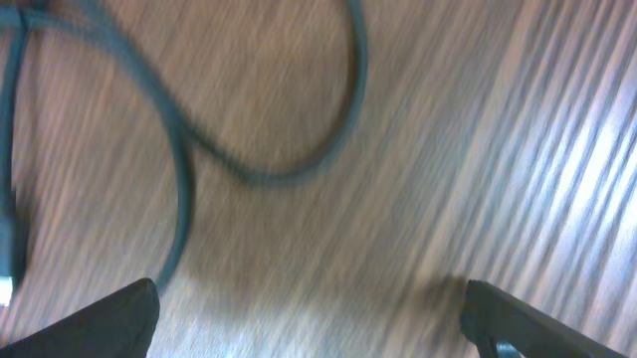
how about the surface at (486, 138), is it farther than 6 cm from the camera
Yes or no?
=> Yes.
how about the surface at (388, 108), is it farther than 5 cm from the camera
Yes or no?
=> Yes.
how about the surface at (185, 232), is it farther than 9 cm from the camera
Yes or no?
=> Yes.
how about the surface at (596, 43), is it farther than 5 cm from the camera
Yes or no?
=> Yes.
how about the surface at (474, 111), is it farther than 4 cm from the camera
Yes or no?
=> Yes.
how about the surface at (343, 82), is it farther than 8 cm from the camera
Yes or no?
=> Yes.
